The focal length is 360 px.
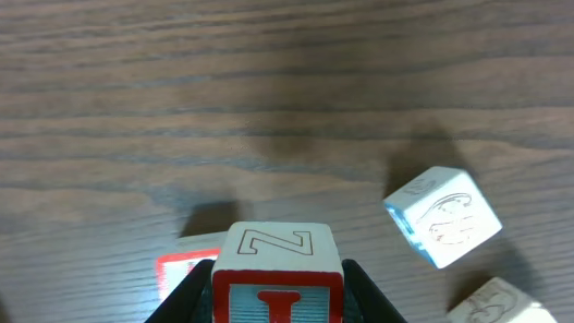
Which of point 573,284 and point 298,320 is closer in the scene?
point 298,320

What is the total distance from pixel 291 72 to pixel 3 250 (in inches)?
6.61

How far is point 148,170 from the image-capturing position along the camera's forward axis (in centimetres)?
17.1

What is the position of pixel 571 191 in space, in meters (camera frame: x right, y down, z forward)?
(0.139, 0.015, 0.177)

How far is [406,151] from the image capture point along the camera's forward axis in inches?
6.84

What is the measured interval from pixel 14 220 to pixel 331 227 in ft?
0.516

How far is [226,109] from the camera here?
0.171 meters

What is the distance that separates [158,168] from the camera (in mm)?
171

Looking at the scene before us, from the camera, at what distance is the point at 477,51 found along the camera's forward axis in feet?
0.568

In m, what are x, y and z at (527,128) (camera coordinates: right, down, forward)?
(0.117, -0.016, 0.175)

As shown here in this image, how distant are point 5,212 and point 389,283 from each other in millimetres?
193

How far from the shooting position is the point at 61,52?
16.8 cm

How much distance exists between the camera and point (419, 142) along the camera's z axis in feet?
0.570

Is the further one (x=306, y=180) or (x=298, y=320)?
(x=306, y=180)

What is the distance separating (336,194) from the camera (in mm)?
174

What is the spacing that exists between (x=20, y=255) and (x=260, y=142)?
133 mm

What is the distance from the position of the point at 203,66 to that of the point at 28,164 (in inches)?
3.92

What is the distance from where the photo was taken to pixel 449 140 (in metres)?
0.174

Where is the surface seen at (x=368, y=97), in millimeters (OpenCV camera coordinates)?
(39, -31, 172)

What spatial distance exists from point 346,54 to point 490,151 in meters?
0.084

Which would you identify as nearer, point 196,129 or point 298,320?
point 298,320
